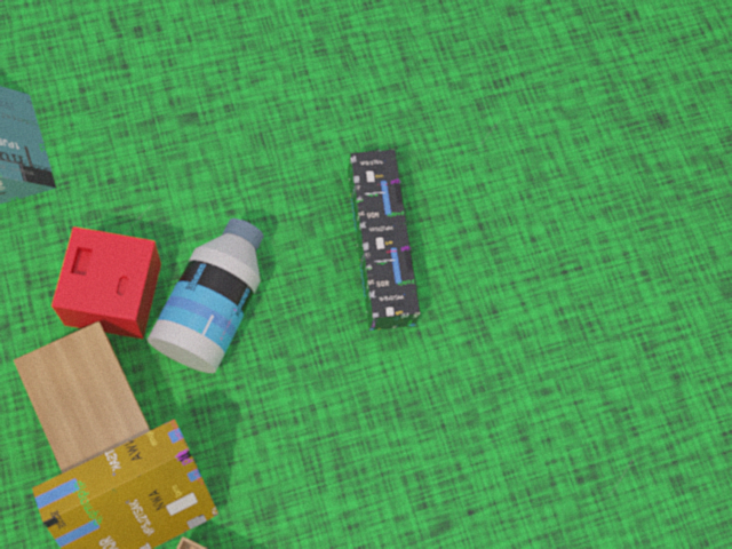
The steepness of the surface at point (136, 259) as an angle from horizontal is 0 deg.
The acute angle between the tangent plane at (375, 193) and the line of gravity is 90 deg.
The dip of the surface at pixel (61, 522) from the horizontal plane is 61 deg.
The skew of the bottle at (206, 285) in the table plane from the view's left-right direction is 67 deg.
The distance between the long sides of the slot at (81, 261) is 0.012 m.
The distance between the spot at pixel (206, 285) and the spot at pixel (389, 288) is 0.142 m.
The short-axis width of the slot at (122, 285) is 0.007 m.
